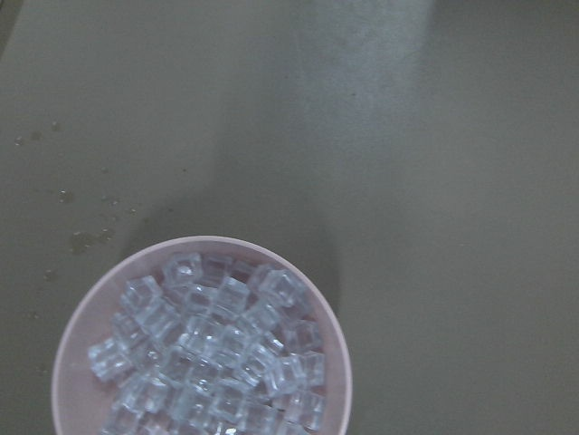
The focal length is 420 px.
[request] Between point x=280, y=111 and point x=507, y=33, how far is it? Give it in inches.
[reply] Around 9.0 in.
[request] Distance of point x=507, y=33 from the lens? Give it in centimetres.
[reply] Around 40.0 cm.
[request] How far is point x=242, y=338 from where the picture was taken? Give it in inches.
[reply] Around 12.5 in.
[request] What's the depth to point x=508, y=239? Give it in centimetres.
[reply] Around 37.9 cm.
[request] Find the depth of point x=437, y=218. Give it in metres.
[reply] Around 0.382 m.
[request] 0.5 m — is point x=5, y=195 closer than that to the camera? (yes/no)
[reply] Yes.
